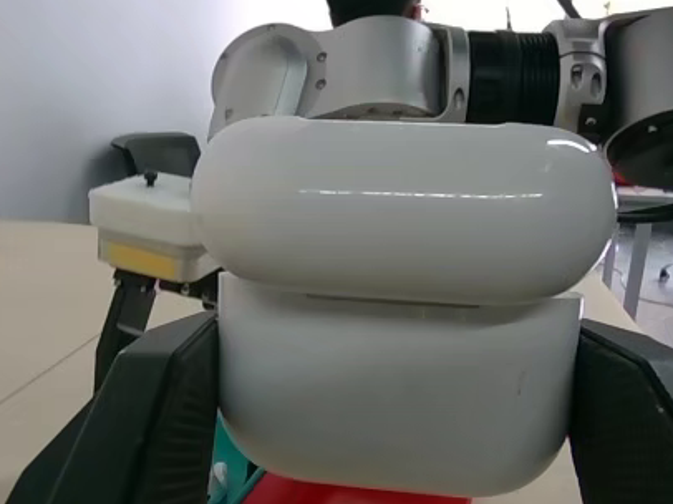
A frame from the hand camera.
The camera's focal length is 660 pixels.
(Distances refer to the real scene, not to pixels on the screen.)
> Let me check the distance from the point at (287, 337) to the point at (445, 411).
24 millimetres.
> Let me check the distance from the point at (372, 325) to the point at (377, 272).
9 millimetres.
> Let me check the distance from the point at (279, 310) to the point at (392, 455).
25 millimetres.
> Say which is more distant from the camera: the point at (110, 236) or the point at (392, 455).
The point at (110, 236).
> camera to the point at (279, 310) distance pls
90 millimetres.
> Work out how far the point at (287, 337) is from the camera's viewpoint.
89 millimetres.
